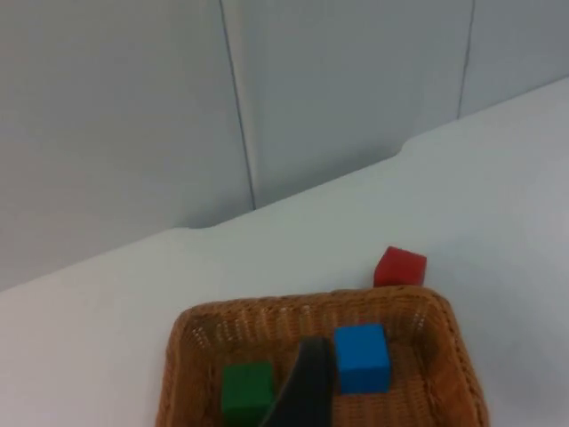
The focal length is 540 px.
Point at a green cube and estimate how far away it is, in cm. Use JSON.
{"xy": [247, 391], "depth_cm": 51.1}
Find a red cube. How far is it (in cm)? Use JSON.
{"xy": [400, 267], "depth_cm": 63.3}
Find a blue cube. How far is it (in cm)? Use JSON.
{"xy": [362, 356], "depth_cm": 53.0}
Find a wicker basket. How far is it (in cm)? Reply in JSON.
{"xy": [436, 390], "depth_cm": 55.0}
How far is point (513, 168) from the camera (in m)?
0.85
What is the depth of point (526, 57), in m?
0.96
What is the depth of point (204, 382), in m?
0.57
